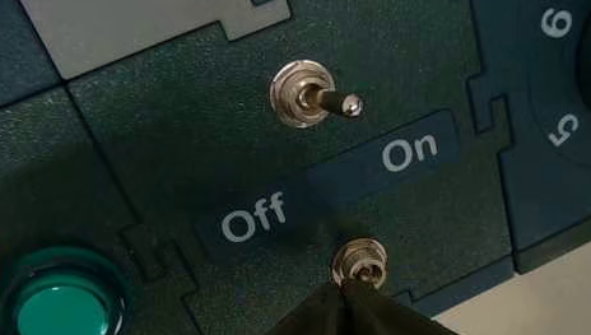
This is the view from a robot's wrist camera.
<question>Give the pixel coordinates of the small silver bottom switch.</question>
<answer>[357, 263]</answer>
